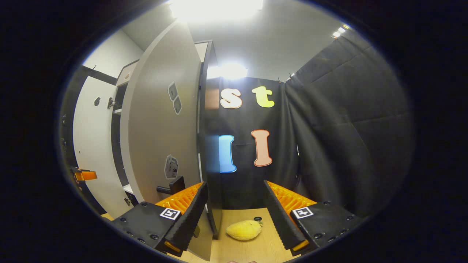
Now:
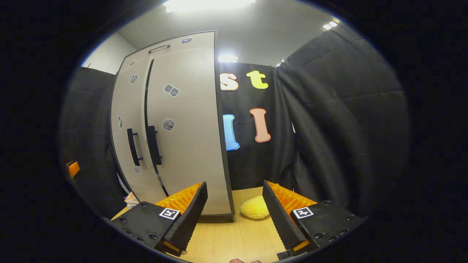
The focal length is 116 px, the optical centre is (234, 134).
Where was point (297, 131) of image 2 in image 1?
[301, 156]
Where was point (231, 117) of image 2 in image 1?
[231, 138]
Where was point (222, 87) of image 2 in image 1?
[224, 105]
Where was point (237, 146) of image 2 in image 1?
[233, 169]
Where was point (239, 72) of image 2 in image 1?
[244, 88]
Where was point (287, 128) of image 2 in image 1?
[291, 152]
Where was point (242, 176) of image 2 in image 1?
[236, 198]
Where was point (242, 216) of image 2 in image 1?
[227, 236]
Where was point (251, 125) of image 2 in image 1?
[251, 147]
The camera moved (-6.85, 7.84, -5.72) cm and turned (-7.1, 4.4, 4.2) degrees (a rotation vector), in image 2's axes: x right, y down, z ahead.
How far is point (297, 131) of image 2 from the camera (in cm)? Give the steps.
Same point in image 1: (301, 156)
Lens distortion: too large to triangulate
Depth ≈ 90.0 cm
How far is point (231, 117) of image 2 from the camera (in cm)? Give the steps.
Same point in image 1: (231, 138)
Lens distortion: small
With the camera's turn undone = (231, 138) rotated by (7.1, -4.4, -4.2) degrees = (222, 124)
Parallax in x = 222 - 231 = -9 px, too small to triangulate
Depth ≈ 83.7 cm
